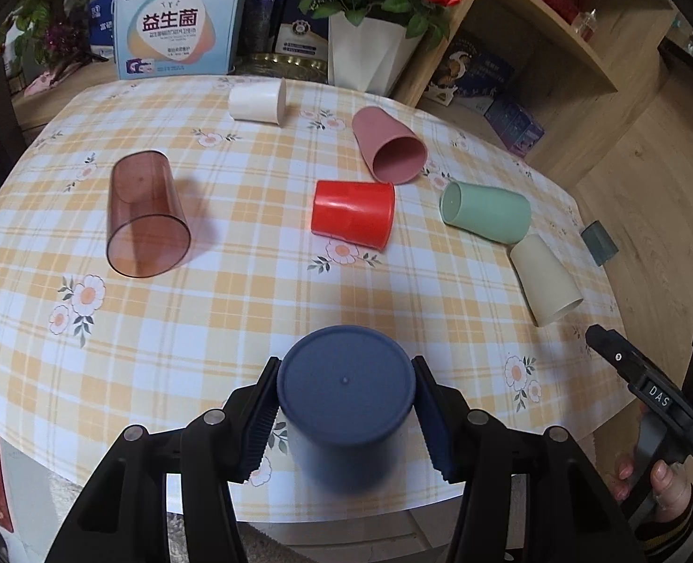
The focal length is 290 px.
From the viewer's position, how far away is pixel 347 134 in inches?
14.98

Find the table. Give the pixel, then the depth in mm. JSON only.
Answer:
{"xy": [253, 312], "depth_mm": 221}

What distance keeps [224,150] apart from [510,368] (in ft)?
1.356

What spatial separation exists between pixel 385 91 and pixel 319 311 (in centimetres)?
46.4

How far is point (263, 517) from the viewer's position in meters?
0.148

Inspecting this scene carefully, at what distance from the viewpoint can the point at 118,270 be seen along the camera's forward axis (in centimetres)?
17.4

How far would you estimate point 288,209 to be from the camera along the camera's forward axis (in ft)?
0.922

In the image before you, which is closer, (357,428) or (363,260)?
(357,428)

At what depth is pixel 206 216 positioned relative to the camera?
0.818 feet

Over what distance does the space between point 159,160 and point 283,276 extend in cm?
15.6

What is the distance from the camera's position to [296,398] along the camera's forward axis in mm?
98

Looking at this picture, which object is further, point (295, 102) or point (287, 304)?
point (295, 102)

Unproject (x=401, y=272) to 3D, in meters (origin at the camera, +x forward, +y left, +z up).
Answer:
(0.285, -0.054, 0.009)

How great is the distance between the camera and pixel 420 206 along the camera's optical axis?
1.132 feet

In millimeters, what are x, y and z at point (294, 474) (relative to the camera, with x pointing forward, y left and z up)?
(171, 37, -138)

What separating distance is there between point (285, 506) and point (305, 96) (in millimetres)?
531

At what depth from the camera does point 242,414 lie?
0.077 meters

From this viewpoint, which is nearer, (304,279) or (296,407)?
(296,407)
